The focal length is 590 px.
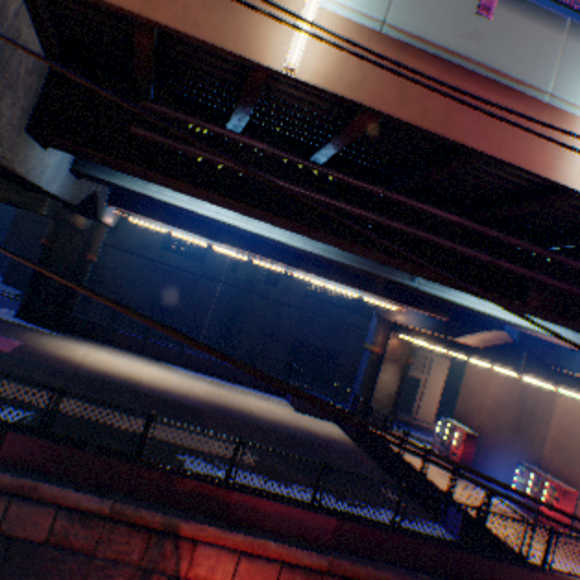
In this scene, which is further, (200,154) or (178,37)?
(200,154)

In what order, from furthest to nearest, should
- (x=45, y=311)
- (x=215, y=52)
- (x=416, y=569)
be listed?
1. (x=45, y=311)
2. (x=416, y=569)
3. (x=215, y=52)

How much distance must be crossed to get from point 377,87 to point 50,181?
9.07 m

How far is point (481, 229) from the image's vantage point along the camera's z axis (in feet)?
39.4

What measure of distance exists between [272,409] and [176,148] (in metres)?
25.6

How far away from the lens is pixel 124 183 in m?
16.0

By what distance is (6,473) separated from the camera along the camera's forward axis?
601 inches

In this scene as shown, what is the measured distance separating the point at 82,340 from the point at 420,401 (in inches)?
1194

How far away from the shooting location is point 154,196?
16175 millimetres

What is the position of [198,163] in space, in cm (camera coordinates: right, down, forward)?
(-176, -249, 1107)

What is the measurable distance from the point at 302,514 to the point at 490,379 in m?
23.1

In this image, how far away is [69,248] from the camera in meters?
35.6

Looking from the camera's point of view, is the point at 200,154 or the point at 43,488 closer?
the point at 200,154

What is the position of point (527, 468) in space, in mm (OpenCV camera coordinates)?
(11683, 8436, 30918)

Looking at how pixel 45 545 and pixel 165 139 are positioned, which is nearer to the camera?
pixel 165 139

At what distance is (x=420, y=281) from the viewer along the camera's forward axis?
18030 millimetres

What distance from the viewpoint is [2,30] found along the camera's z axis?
7.55m

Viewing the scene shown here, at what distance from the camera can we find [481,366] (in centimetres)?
3853

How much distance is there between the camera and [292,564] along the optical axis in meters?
17.2

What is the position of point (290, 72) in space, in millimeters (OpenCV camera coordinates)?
(10, -3045, 7832)

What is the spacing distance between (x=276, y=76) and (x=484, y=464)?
3190 centimetres

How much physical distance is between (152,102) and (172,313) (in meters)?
38.8

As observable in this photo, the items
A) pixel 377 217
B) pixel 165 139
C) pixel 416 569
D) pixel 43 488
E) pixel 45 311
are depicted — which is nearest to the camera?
pixel 165 139
